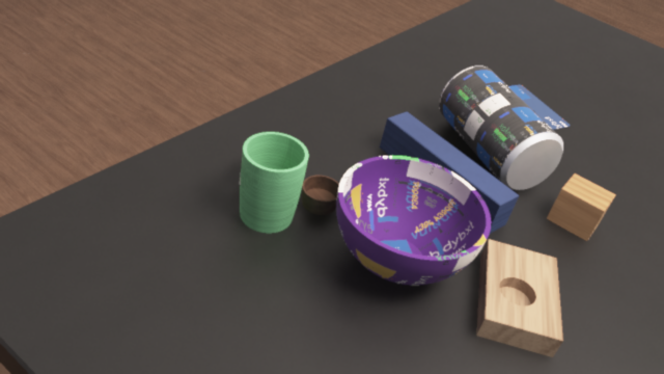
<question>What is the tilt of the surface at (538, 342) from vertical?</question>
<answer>0 deg</answer>
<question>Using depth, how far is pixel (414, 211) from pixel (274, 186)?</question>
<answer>0.12 meters</answer>
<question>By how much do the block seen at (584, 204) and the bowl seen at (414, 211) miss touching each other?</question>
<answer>0.11 meters</answer>
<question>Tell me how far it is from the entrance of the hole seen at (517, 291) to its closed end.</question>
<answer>0.01 meters</answer>
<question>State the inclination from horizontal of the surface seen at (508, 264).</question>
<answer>0 deg</answer>
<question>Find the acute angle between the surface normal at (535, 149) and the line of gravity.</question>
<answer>89 deg</answer>
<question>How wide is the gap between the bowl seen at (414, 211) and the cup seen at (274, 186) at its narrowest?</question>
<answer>0.03 meters</answer>
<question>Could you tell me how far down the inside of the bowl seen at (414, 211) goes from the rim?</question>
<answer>0.06 meters</answer>
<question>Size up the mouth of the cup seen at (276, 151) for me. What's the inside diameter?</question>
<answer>0.04 meters</answer>
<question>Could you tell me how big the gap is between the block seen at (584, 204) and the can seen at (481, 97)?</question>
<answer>0.02 meters</answer>
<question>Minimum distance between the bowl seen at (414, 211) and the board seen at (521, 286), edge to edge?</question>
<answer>0.02 meters</answer>
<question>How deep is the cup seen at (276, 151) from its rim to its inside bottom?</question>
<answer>0.06 meters</answer>
